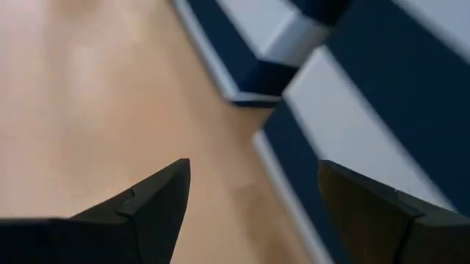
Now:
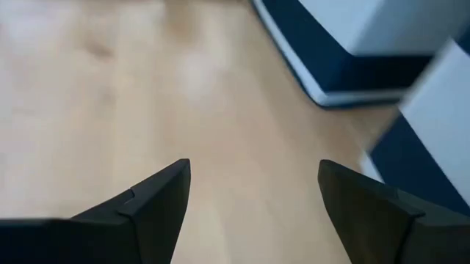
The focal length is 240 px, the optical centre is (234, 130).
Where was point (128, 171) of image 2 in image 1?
[32, 132]
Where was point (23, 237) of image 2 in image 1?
on the gripper
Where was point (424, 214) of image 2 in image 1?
on the gripper
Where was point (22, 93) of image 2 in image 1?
out of view
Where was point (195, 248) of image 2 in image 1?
hidden
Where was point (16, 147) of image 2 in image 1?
out of view
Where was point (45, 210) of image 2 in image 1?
out of view
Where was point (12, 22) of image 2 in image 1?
out of view
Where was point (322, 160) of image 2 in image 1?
on the gripper
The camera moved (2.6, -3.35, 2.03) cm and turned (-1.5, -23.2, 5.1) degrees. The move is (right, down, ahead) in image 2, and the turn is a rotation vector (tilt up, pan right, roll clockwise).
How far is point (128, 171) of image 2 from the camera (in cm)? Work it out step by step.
In image 1: (32, 132)
Lens distortion: small
With the camera's turn undone = (32, 132) rotated by (1.5, 23.2, -5.1) degrees = (162, 136)
Parallax in y = 136 − 171 = -35 px
Pixels from centre = 136 − 130 = 6 px
Depth = (focal length × move down − pixels from centre × move ahead) ÷ parallax = (240 × (-3.35) − 6 × 2.03) ÷ (-35) = (-804 − 12.18) ÷ (-35) = -816.18 ÷ (-35) = 23.3 cm
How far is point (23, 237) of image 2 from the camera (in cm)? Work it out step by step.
In image 1: it moves with the camera, so can't triangulate
Depth by eye ≈ 3.4 cm
